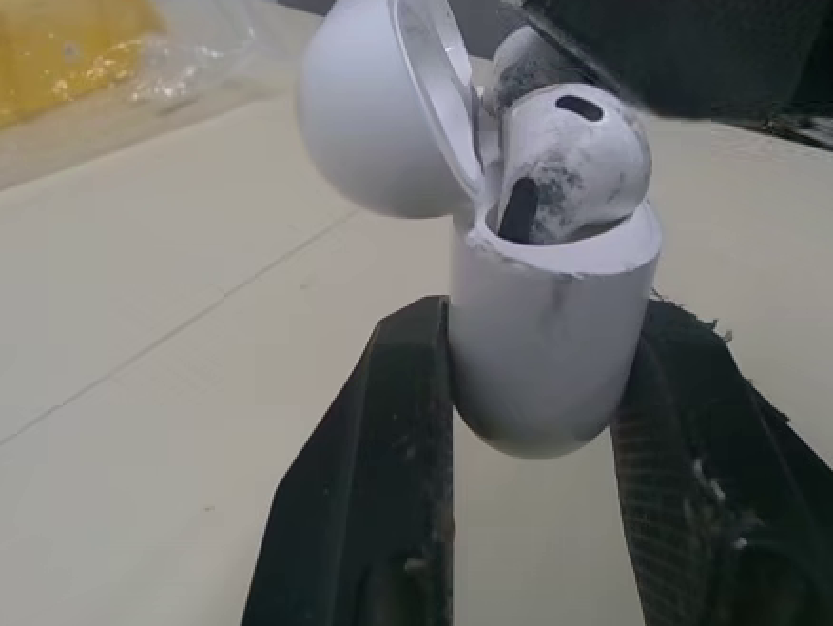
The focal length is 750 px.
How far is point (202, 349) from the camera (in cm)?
30.0
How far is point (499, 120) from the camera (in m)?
0.077
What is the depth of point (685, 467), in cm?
6.3
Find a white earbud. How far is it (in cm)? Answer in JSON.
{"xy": [575, 149], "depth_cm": 6.7}
